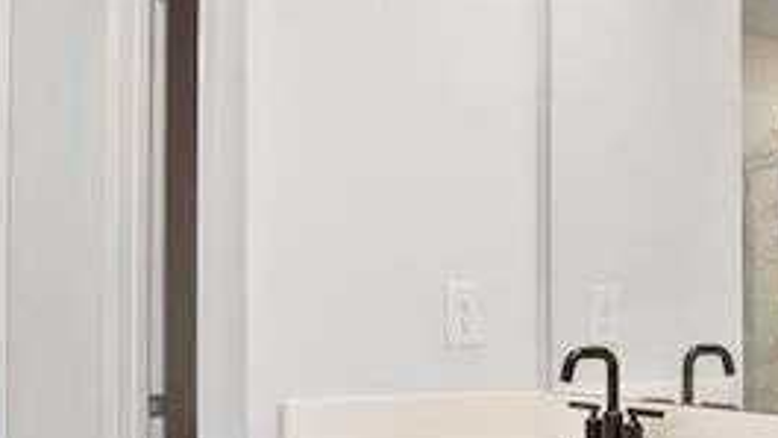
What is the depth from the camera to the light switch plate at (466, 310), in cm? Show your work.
Edges: (463, 280), (462, 349)
Real size across the view ≈ 13.3 cm
Apparent size = sqrt((463 - 462)^2 + (349 - 280)^2) = 69 px
Focal length ≈ 940 px
Distance = focal length * real size / apparent size = 940 * 13.3 / 69 = 181.2 cm
